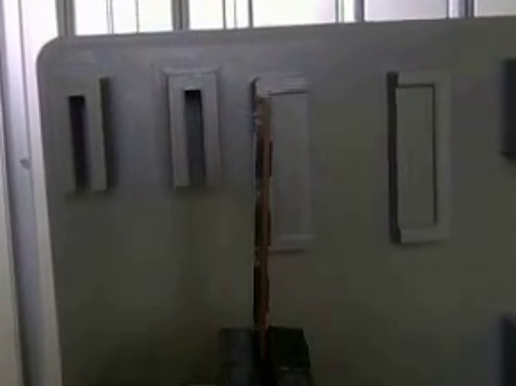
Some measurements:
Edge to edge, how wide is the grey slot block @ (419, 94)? 0.020 meters.
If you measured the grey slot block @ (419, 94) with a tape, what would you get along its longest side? 0.057 meters.
